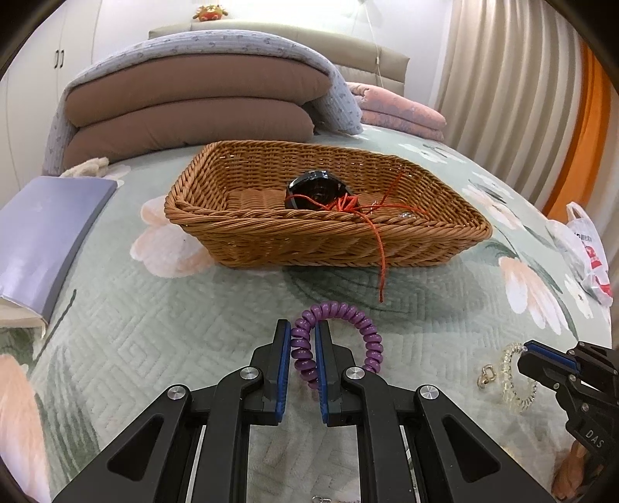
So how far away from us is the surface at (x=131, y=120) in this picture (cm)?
32.6cm
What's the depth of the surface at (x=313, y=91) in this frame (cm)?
46.5cm
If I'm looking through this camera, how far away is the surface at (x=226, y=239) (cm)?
14.7cm
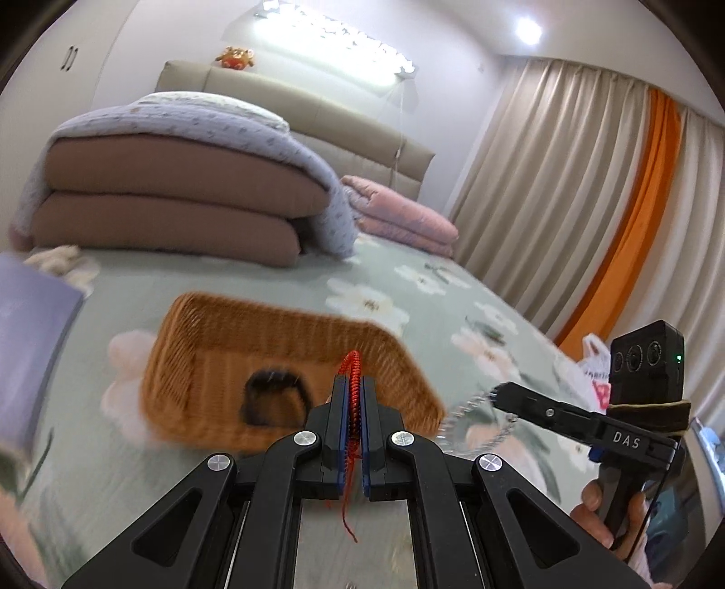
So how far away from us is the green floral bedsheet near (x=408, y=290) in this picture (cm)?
78.2cm
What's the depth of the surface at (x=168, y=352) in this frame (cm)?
20.4cm
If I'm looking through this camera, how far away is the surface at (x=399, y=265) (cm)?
99.4cm
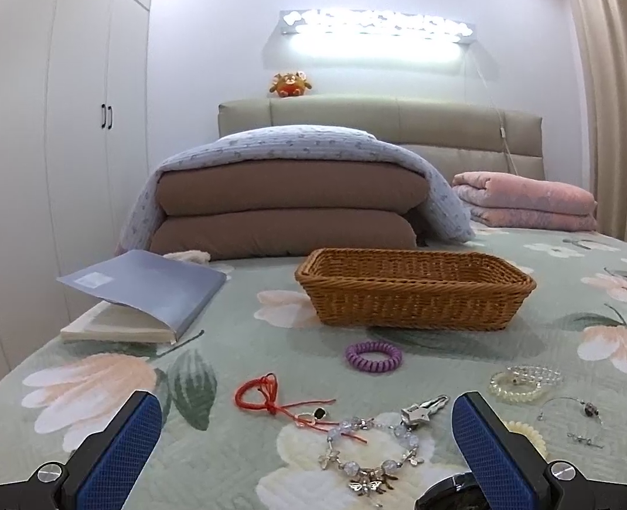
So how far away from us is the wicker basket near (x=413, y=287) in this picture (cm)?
37.1cm
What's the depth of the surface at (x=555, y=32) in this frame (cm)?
176.8cm
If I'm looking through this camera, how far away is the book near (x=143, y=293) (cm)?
43.8cm
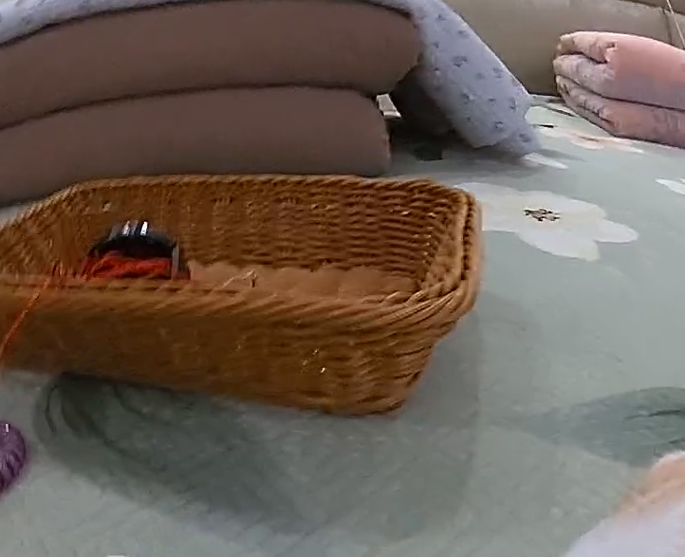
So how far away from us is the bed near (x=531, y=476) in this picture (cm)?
21.0cm
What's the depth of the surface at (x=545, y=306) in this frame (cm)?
34.7cm
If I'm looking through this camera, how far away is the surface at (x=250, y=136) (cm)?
63.0cm
